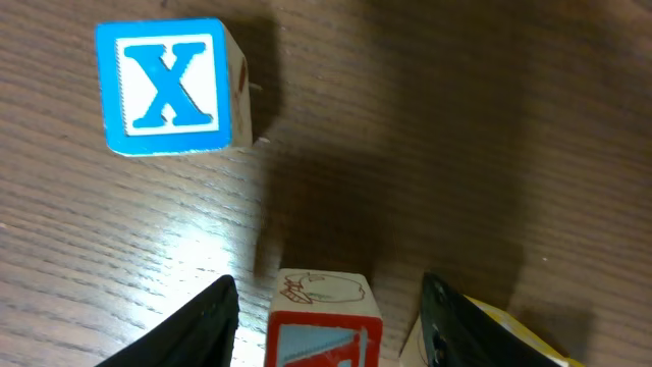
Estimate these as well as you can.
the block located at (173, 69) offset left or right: 1.3 inches to the left
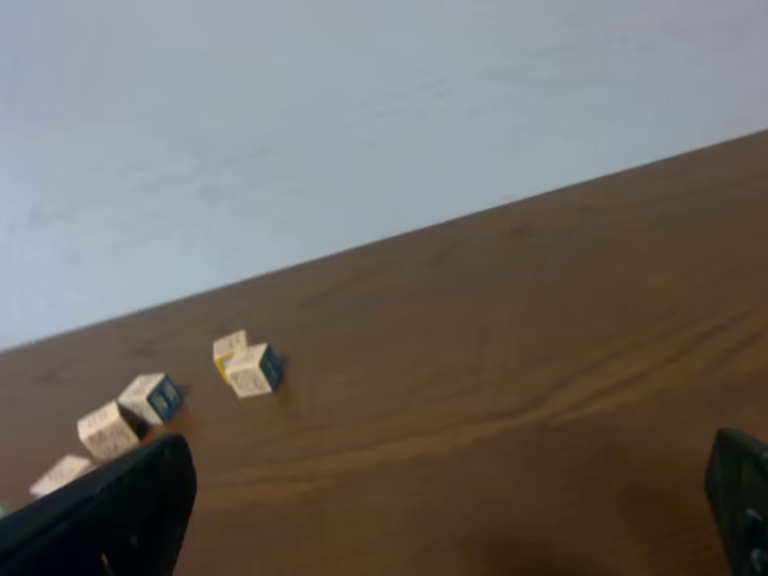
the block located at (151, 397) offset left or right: 9.2 inches to the left
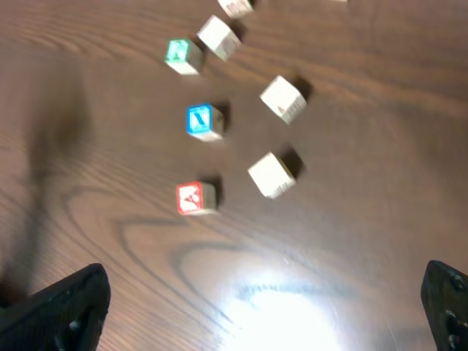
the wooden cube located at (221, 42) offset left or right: 1.8 inches to the left
